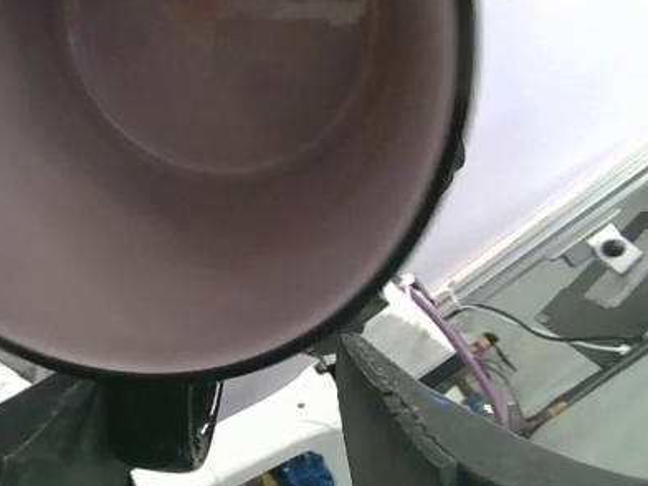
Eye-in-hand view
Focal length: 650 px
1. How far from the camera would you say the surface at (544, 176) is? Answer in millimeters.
About 834 millimeters
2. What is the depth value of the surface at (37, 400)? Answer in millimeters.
About 92 millimeters
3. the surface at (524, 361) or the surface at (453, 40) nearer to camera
The surface at (453, 40)
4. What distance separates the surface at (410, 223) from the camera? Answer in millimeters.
About 83 millimeters
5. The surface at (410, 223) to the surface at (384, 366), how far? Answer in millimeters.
About 42 millimeters
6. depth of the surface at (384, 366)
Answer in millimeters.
About 117 millimeters
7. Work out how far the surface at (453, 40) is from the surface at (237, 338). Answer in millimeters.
About 52 millimeters
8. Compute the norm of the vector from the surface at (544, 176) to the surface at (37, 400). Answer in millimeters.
About 811 millimeters
